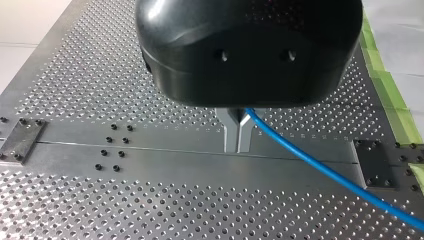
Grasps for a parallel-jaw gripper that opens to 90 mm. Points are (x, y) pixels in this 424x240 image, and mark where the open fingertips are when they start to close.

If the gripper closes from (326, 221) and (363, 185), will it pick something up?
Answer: Yes

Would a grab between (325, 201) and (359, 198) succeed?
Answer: Yes

